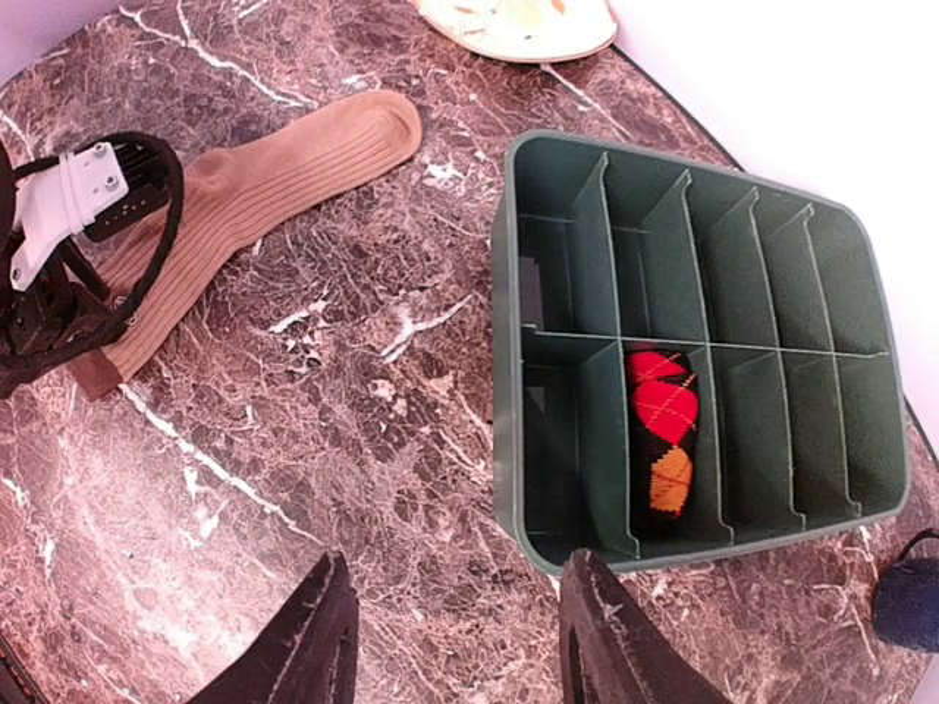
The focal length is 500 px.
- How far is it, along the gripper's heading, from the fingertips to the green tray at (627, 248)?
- The green tray at (627, 248) is 27.9 cm ahead.
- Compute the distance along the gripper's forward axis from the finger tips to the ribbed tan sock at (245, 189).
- Estimated 27.3 cm.
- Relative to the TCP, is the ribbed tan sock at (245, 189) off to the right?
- no
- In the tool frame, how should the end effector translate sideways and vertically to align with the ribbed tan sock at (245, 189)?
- Move 14.8 cm left and 5.2 cm up.
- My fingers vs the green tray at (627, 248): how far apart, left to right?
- Around 12.1 cm right.
